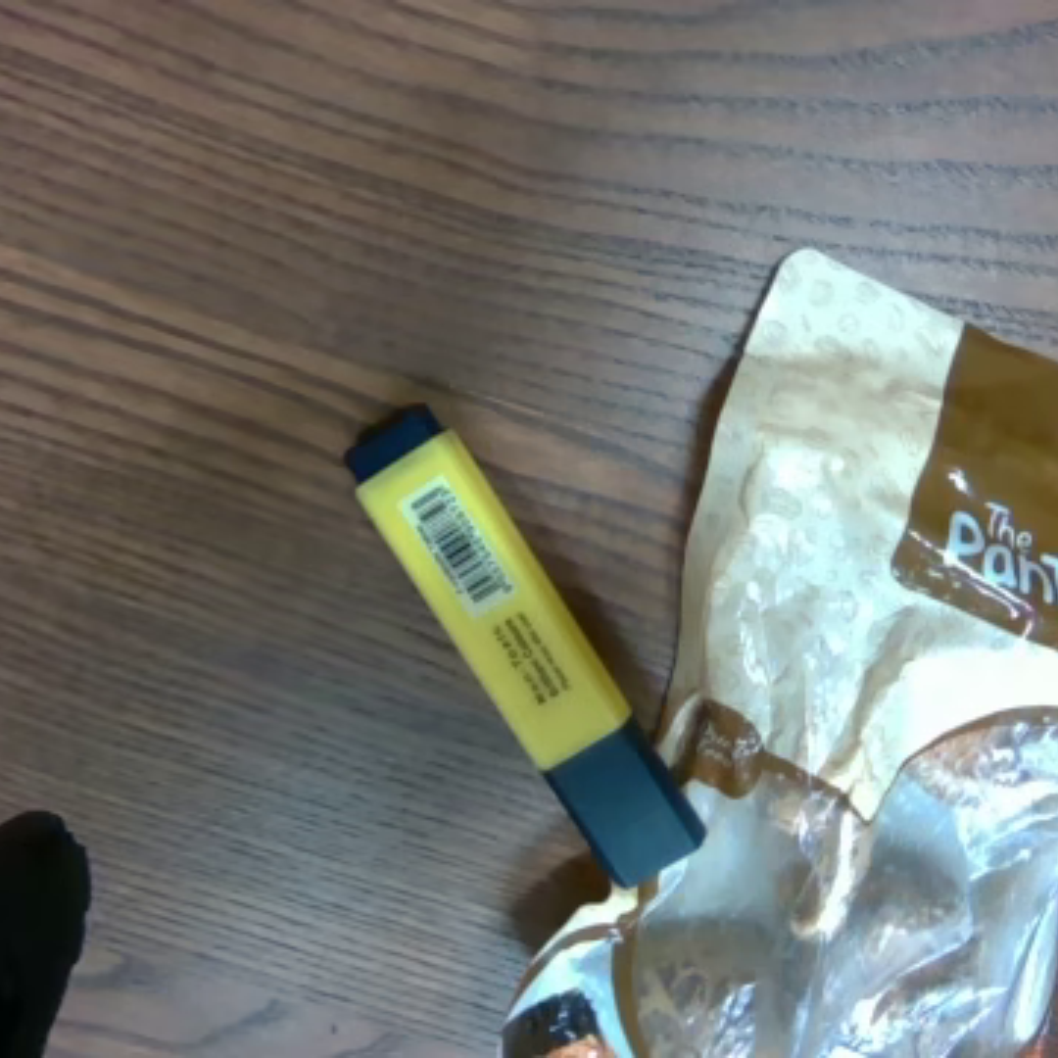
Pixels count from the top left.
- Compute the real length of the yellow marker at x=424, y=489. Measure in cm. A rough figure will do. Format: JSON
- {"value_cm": 11}
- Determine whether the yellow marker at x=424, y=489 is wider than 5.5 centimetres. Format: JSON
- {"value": false}
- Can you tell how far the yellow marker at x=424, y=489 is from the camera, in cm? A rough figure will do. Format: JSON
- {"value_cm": 20}
